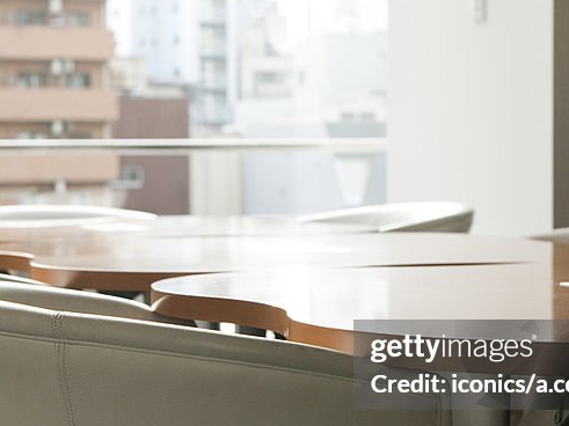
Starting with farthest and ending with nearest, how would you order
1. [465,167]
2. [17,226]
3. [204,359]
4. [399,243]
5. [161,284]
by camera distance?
[465,167]
[17,226]
[399,243]
[161,284]
[204,359]

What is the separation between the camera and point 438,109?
4520mm

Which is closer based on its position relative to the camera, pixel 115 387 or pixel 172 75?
pixel 115 387

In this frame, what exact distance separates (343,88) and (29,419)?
4037 mm

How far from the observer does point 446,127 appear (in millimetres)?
4477

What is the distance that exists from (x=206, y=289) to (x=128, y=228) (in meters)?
1.45

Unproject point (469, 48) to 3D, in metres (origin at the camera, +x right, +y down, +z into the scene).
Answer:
(0.61, -0.55, 4.34)

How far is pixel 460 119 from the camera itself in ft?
14.4

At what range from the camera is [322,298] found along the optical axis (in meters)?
1.63

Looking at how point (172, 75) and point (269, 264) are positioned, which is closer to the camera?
point (269, 264)

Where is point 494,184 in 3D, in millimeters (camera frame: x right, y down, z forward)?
(678, -92, 4232)

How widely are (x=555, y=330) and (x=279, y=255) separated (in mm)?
1008

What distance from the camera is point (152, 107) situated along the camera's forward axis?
15.7 feet

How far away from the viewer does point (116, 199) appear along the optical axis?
4650 millimetres

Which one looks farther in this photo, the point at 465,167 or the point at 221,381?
the point at 465,167

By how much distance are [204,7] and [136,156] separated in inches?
27.1

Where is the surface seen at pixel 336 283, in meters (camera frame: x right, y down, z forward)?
(0.07, 0.10, 1.81)

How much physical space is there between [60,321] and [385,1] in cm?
408

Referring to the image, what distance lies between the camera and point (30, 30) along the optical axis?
179 inches

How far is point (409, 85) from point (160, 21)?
3.13 ft

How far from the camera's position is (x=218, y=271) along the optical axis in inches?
79.1

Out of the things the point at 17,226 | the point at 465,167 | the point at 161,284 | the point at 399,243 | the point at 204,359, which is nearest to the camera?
the point at 204,359

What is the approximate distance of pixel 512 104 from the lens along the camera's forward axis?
4.13 m
